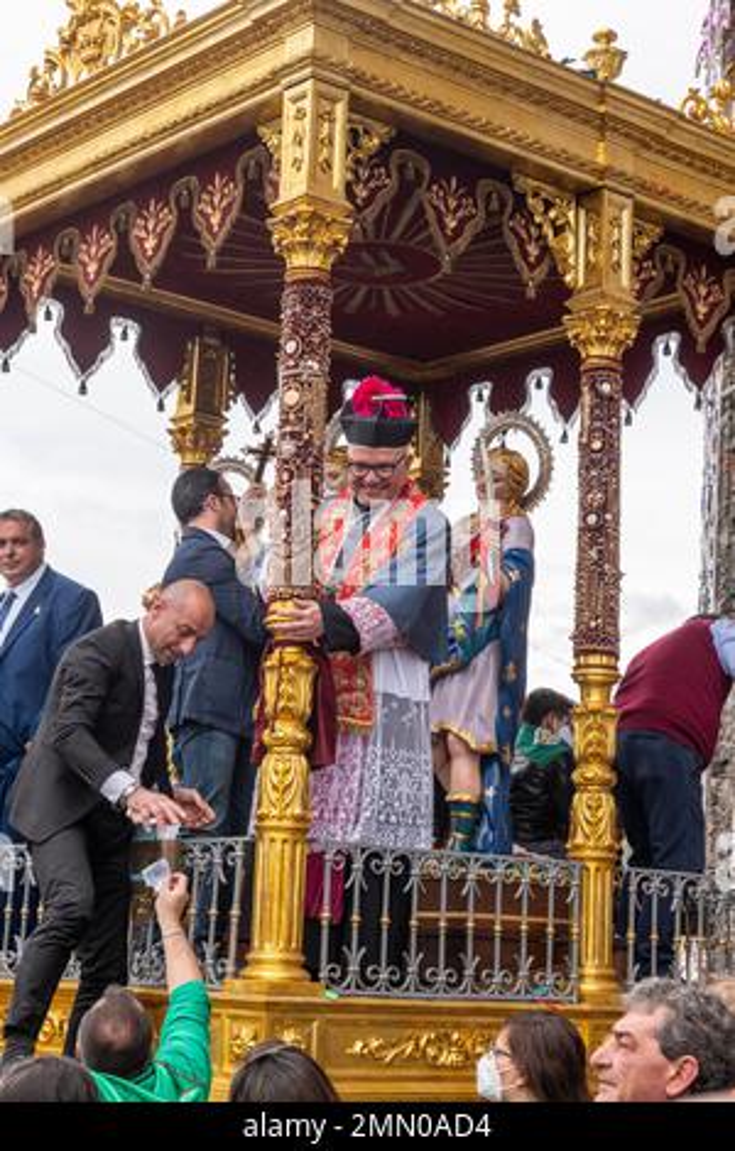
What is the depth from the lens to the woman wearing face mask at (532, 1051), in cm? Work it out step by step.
Opposite edges: (477, 1063), (586, 1063)
True span across the view ≈ 23.2 cm
Span in the image = 586 - 477 = 109 px
Focal length ≈ 1920 px
Depth = focal length × true span / span in the image = 1920 × 23.2 / 109 = 408.7 cm
